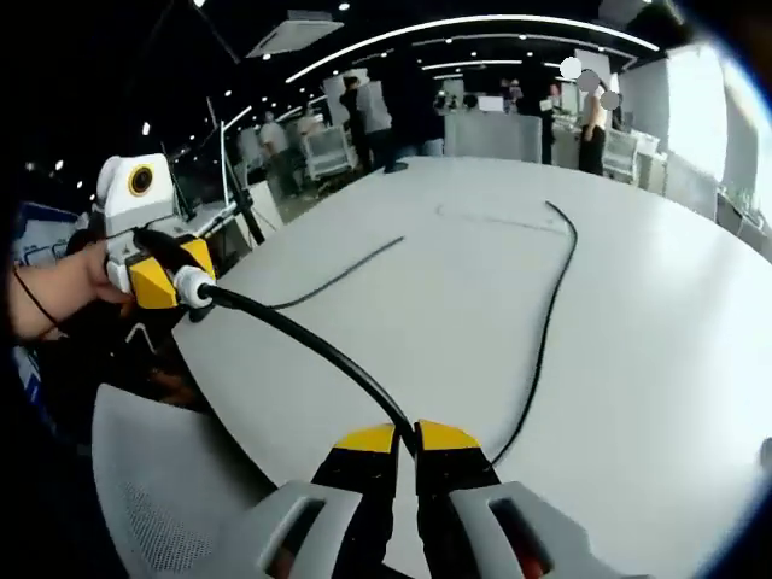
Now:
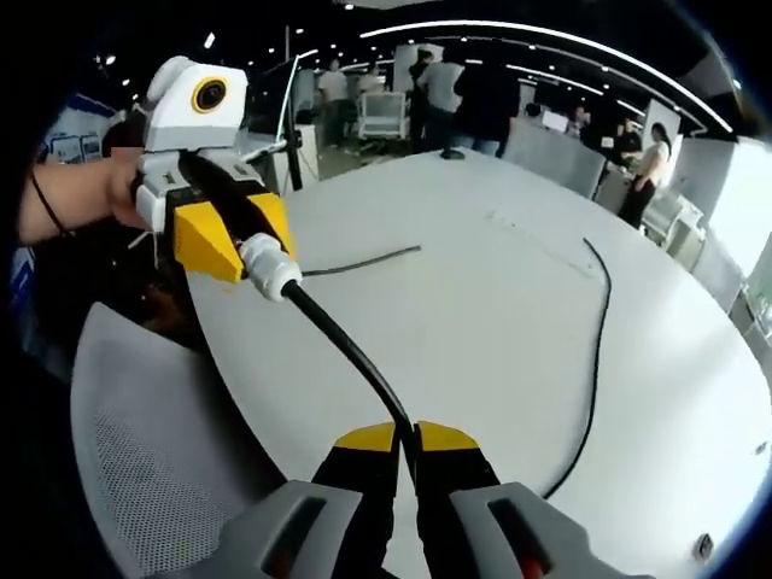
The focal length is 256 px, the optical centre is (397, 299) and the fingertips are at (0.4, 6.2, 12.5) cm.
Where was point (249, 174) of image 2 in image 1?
[185, 231]
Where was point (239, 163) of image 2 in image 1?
[177, 225]
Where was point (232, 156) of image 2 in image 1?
[172, 221]
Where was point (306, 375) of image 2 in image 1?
[296, 395]
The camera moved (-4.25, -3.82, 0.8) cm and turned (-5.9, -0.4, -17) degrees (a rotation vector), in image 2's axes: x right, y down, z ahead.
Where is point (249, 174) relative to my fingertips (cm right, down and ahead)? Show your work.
Match in image 1: (185, 231)
Lens distortion: too large to triangulate
Depth by eye ≈ 13.6 cm
Right of the camera ≈ -10.0 cm
Down from the camera ≈ -8.5 cm
From the fingertips = (right, down, depth) − fingertips = (-10.0, -8.5, 13.6) − (0.4, 6.2, 12.5) = (-10.4, -14.7, 1.1) cm
If I closed now, would that point be between the fingertips? no
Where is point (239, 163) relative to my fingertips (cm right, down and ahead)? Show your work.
Match in image 1: (177, 225)
Lens distortion: too large to triangulate
Depth by eye ≈ 14.0 cm
Right of the camera ≈ -11.5 cm
Down from the camera ≈ -9.9 cm
From the fingertips = (right, down, depth) − fingertips = (-11.5, -9.9, 14.0) − (0.4, 6.2, 12.5) = (-11.9, -16.1, 1.5) cm
If I closed now, would that point be between the fingertips? no
